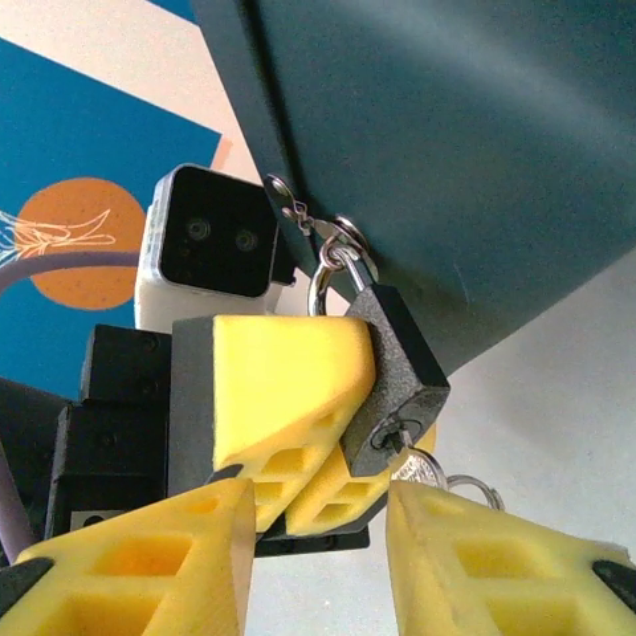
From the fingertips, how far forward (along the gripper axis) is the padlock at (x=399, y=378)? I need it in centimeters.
Around 1.4 cm.

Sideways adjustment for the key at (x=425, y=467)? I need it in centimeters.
Right: 2.5 cm.

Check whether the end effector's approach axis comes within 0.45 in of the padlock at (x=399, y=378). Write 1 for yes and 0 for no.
0

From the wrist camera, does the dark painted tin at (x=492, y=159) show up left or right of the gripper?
Right.

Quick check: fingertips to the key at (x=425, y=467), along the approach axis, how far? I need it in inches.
Around 1.1 in.

